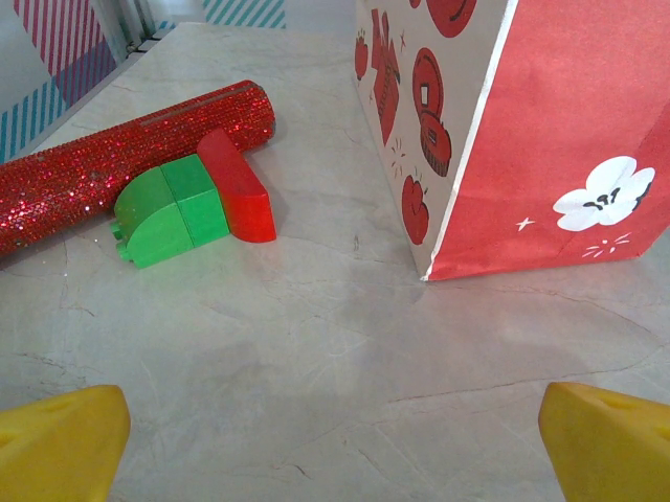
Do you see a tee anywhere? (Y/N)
N
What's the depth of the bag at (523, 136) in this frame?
The depth is 13 cm.
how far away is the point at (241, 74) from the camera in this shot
About 33 cm.
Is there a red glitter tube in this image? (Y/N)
Y
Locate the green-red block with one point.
(194, 204)
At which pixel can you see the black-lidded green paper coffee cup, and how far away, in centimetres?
This photo doesn't show any black-lidded green paper coffee cup.
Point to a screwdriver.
I don't see a screwdriver.
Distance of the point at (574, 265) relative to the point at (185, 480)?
Approximately 19 cm.
